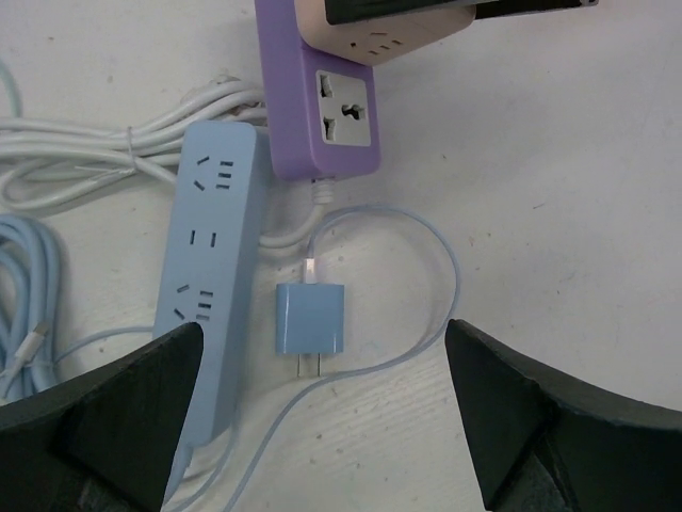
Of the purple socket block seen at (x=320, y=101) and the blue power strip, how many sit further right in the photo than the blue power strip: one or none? One
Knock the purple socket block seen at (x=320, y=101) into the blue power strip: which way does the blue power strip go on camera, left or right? Left
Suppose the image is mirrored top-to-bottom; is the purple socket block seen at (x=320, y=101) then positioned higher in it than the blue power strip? No
